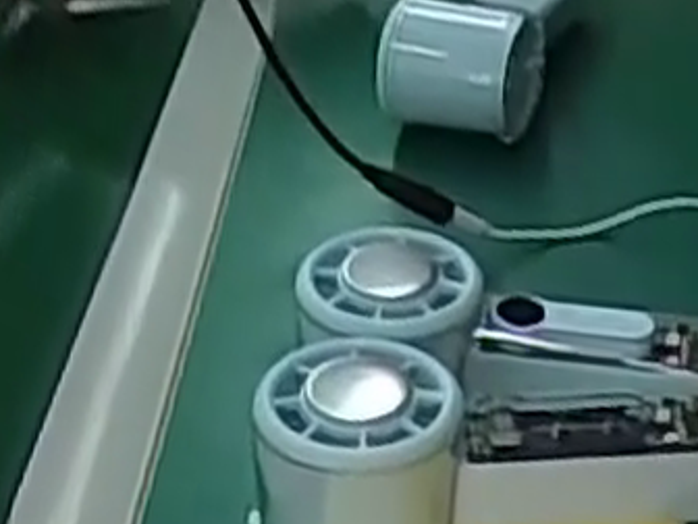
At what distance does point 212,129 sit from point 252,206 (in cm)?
18.1

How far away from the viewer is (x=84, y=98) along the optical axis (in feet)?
2.775

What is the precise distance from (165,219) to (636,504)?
0.478m

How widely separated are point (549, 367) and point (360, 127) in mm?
340

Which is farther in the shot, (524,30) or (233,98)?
(233,98)

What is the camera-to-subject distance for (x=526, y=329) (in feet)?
1.587

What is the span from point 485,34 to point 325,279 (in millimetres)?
199

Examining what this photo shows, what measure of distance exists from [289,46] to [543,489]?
0.405 metres

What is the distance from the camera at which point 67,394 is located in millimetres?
949

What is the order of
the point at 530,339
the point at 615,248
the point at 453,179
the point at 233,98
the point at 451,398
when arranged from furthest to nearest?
the point at 233,98 > the point at 453,179 > the point at 615,248 > the point at 530,339 > the point at 451,398

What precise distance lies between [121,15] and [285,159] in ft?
0.701

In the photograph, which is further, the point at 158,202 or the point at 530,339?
the point at 158,202

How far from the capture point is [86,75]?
0.842 meters

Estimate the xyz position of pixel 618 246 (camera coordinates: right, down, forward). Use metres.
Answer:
(0.104, -0.006, 0.603)

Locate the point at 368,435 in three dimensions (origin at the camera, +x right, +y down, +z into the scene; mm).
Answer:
(5, 46, 422)

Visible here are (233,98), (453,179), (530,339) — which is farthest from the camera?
(233,98)

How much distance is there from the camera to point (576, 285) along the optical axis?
61.0cm

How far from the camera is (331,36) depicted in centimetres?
79.3

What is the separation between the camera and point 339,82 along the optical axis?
0.796 metres

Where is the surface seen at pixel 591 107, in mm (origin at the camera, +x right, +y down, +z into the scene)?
(116, -75, 750)

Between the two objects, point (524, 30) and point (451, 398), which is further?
point (524, 30)

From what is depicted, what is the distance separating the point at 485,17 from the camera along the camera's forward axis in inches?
25.64

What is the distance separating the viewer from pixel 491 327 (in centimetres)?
48.7
